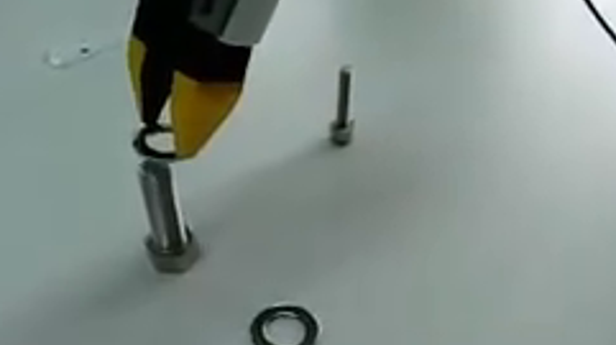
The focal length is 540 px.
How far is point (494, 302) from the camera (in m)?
0.292
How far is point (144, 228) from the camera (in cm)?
31.6
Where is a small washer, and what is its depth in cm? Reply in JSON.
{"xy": [269, 315], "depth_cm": 27.2}
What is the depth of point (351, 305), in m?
0.284
